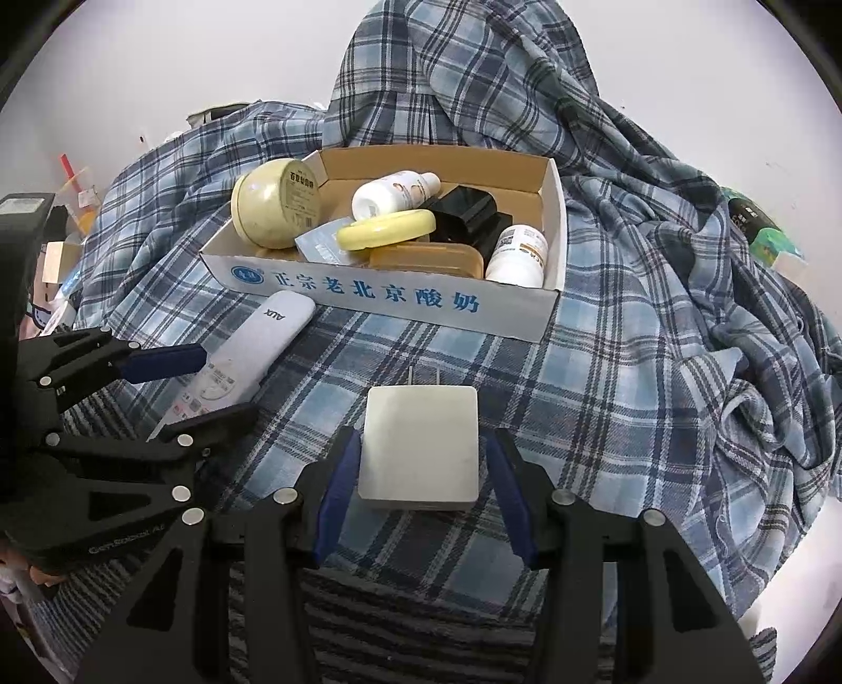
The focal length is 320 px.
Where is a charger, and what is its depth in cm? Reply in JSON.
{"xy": [419, 461], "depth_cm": 11.5}
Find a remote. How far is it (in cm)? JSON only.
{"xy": [235, 369], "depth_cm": 15.6}
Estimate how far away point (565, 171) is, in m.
0.26
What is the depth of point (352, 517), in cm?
12.3
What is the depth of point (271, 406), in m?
0.16
